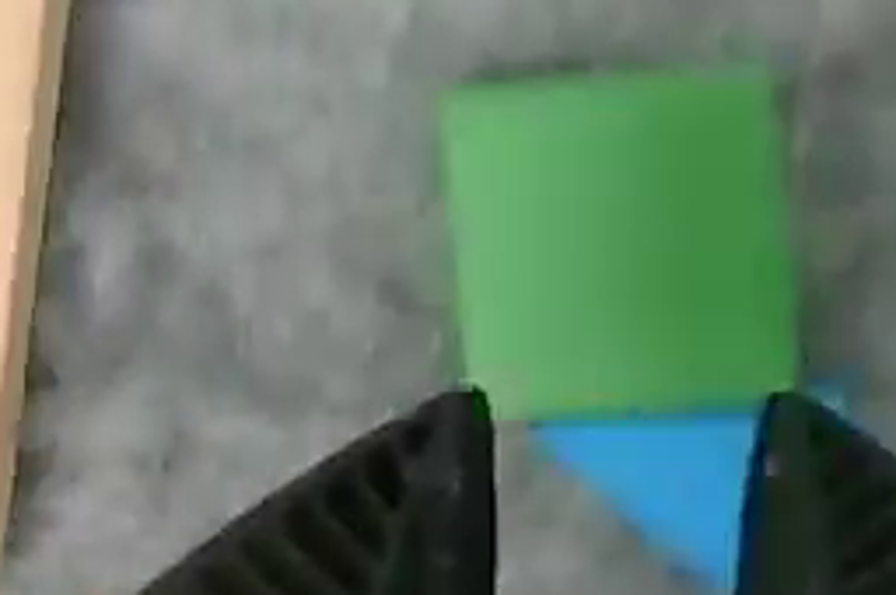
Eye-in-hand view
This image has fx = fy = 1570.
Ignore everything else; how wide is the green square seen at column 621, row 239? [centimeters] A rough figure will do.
4
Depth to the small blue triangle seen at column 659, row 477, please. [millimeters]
171
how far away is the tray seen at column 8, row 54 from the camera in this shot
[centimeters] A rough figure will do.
16
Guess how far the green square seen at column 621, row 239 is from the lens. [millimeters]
168
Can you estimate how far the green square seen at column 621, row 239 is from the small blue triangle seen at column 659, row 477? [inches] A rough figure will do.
1
